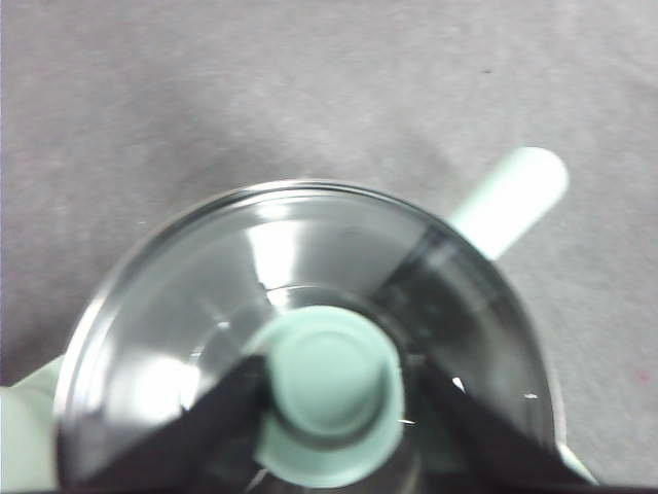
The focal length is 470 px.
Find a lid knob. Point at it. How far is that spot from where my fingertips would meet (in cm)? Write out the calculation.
Where the fingertips would meet: pixel (340, 359), depth ≈ 12.3 cm
Lid knob: pixel (331, 384), depth ≈ 11.0 cm
Forward = object depth - fingertip depth = 11.0 - 12.3 = -1.3 cm
Right of the fingertips ≈ -0.2 cm
Down from the fingertips ≈ 0.3 cm
Straight-line distance = √(forward² + right² + down²) = √((-1.3)² + (-0.2)² + 0.3²) = 1.3 cm
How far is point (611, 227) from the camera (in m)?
0.352
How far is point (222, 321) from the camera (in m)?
0.196
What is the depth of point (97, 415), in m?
0.151
